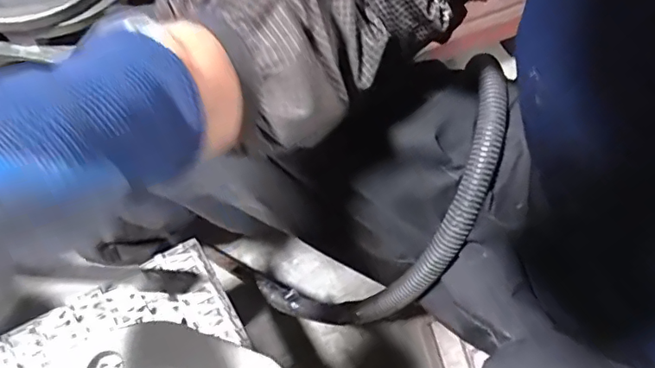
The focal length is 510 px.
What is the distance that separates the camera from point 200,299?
493mm

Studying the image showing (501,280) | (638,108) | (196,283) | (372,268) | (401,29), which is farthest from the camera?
(196,283)

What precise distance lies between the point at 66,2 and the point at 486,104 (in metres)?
0.404

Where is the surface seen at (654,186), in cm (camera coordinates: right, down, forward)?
(13.9, 0.1, 21.5)

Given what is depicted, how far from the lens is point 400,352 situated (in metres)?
0.680

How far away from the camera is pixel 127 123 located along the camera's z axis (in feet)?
0.519

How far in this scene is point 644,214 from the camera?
0.738ft

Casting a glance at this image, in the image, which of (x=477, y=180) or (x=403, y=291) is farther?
(x=403, y=291)

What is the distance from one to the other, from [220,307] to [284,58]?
0.333 m

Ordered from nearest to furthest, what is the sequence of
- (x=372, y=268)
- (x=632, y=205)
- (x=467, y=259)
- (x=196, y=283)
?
(x=632, y=205), (x=467, y=259), (x=372, y=268), (x=196, y=283)

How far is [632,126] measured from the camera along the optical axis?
211 millimetres

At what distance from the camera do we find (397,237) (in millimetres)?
378

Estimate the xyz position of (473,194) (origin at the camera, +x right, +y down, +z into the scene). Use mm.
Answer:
(104, 8, 359)

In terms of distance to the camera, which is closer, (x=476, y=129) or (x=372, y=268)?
(x=476, y=129)

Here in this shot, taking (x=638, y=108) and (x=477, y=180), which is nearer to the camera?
(x=638, y=108)

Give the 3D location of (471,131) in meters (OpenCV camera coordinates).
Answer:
(0.105, -0.038, 0.370)

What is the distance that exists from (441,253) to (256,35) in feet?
0.745

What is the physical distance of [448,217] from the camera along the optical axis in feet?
1.213

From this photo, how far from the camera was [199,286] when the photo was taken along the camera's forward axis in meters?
0.498

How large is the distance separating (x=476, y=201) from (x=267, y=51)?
8.02 inches

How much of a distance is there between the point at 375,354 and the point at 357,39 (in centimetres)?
51.5

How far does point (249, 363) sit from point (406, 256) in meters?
0.164

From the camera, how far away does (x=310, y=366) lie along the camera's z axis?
0.661m
